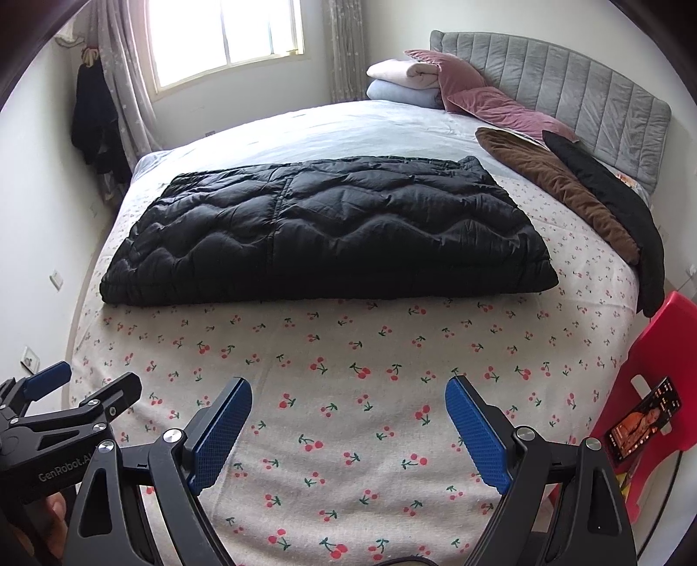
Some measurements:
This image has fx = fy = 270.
The camera is separated from the brown garment near (553, 183) by 43.7 cm.
The surface at (257, 317) is farther from the camera than the surface at (329, 385) by 5.0 cm.
The surface at (205, 112) and the surface at (491, 123) differ in depth, and the closer of them is the surface at (491, 123).
Along the camera's viewing axis, the surface at (426, 111) is 110.1 cm out.
As far as I can tell, the surface at (466, 351) is 23.0 cm from the camera.
